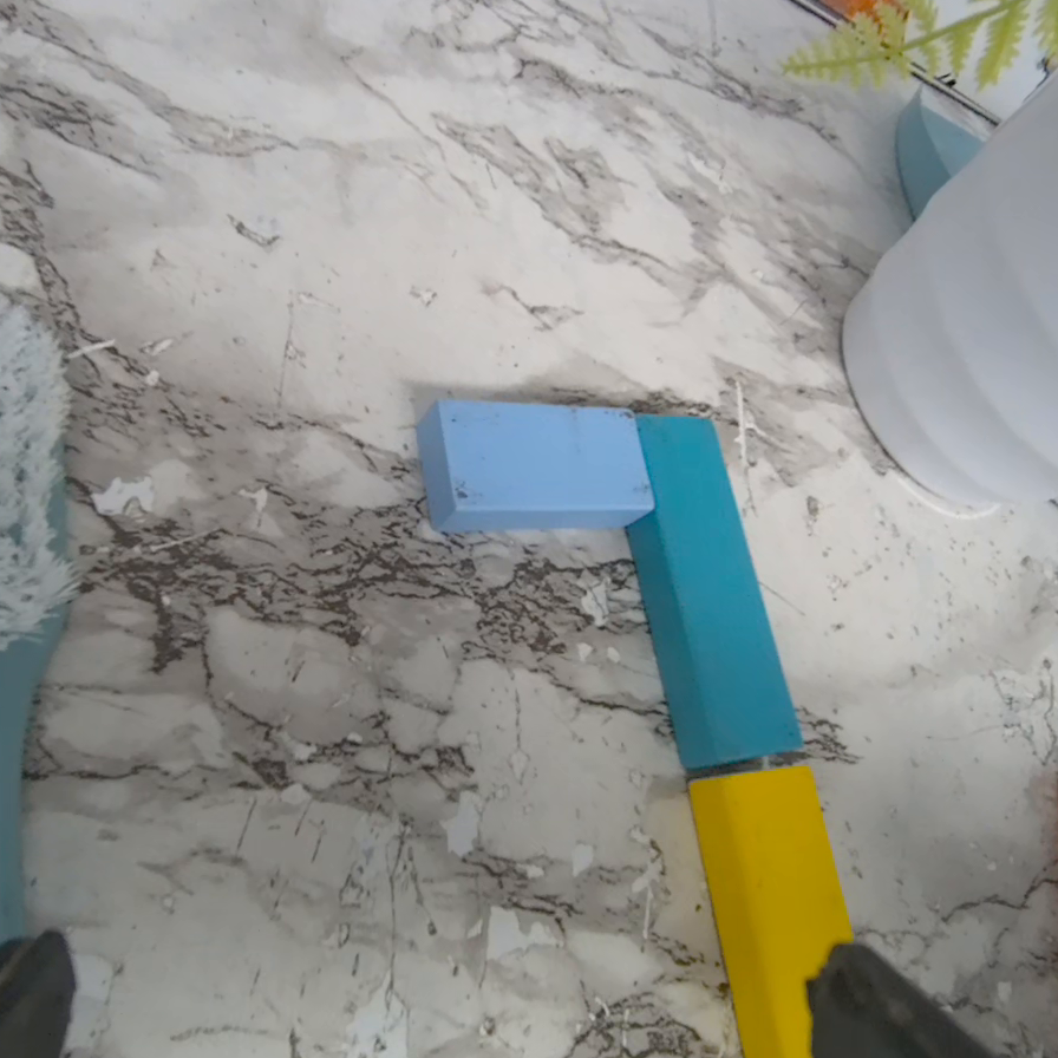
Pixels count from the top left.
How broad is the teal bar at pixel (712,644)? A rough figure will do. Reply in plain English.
Edge to edge, the teal bar at pixel (712,644) spans 30 mm.

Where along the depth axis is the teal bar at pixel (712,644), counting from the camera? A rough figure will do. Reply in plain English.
From the lens, the teal bar at pixel (712,644) is about 206 mm away.

